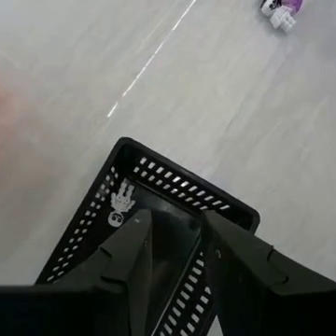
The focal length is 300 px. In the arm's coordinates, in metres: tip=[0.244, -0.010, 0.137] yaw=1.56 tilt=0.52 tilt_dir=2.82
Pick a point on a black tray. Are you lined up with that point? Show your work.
Black tray: at (157, 185)
Where the gripper would land: (132, 218)
Offset right in the picture ≈ 0.018 m
Offset up in the picture ≈ 0.027 m
Picture right, in the arm's axes = (cos(yaw), sin(yaw)) = (cos(1.56), sin(1.56)) = (0.011, 1.000)
Picture up, in the arm's axes = (-sin(yaw), cos(yaw)) = (-1.000, 0.011)
Move = offset right × picture right + offset up × picture up = 0.018 × (0.011, 1.000) + 0.027 × (-1.000, 0.011) = (-0.027, 0.018) m
Target = tip + move = (0.244, -0.010) + (-0.027, 0.018) = (0.217, 0.008) m
Length of the move = √((-0.027)² + 0.018²) = 0.032 m
Lined up (within 0.02 m)? 0.032 ≥ 0.02, so no
